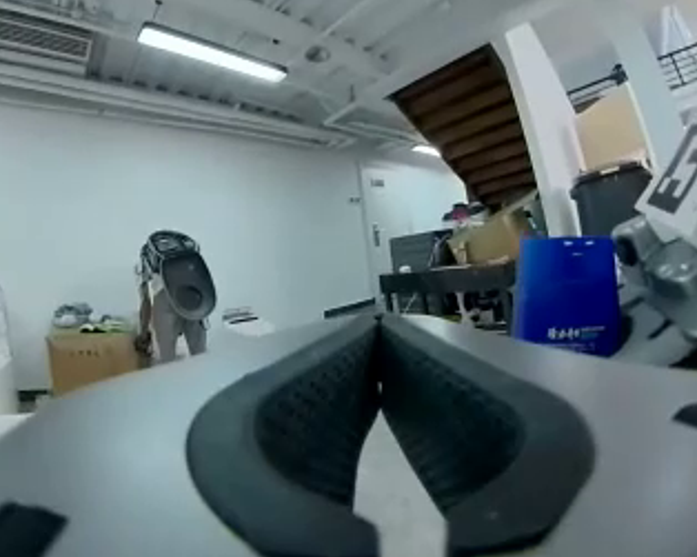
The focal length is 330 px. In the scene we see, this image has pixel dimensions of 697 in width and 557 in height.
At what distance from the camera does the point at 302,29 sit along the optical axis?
1993mm

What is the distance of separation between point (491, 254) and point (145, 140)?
3.156 m

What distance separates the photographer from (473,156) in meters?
3.579

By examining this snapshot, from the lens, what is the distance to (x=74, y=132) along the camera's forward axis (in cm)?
228.8

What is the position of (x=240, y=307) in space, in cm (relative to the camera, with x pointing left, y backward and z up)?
(107.6, -345.1, -31.9)

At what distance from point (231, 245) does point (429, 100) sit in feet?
8.355

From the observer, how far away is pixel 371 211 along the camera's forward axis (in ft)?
15.165

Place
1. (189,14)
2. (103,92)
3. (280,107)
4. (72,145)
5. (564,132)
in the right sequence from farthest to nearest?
(280,107), (564,132), (72,145), (103,92), (189,14)

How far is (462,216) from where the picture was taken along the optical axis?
10.271ft

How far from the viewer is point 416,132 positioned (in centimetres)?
419.7

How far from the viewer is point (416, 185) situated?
5.260 metres

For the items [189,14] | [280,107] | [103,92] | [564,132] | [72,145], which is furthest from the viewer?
[280,107]

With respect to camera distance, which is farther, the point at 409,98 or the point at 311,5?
the point at 409,98

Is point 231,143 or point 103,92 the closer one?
point 103,92

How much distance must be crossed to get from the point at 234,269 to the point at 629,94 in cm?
439.6

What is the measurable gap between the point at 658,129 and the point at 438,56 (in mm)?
1761

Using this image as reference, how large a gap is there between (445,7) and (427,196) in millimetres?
3649

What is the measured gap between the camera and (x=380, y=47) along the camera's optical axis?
7.955 feet

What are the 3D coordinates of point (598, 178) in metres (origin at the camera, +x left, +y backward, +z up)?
(-1.642, -1.791, 0.544)

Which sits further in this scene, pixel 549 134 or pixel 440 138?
pixel 440 138

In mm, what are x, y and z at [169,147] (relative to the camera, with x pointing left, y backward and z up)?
(1762, -2874, 1150)

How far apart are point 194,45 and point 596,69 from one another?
668.7 cm

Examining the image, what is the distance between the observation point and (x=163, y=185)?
9.424 ft
